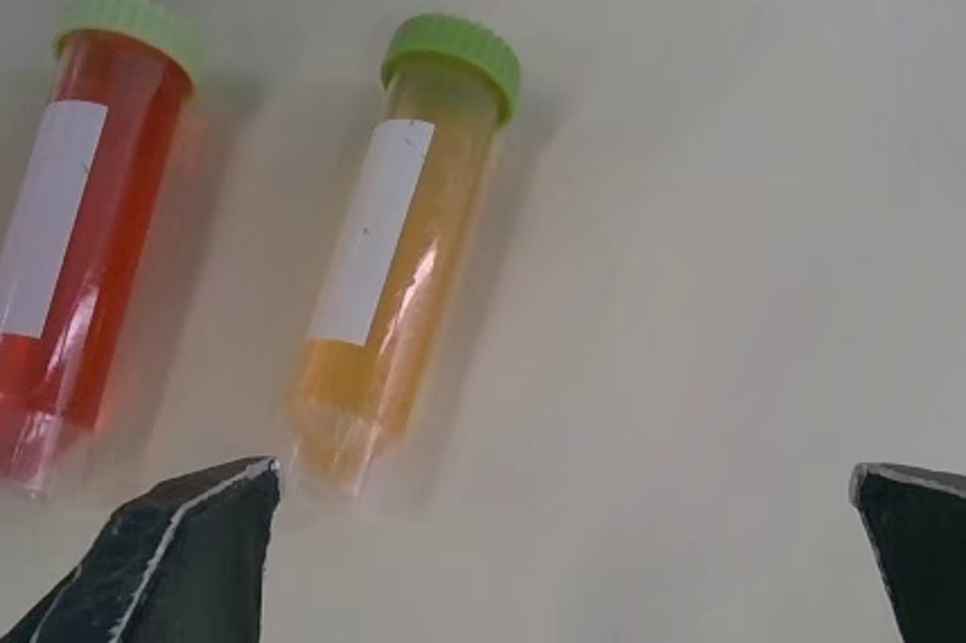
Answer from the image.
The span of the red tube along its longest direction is 10.9 centimeters.
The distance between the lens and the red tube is 19.5 centimeters.
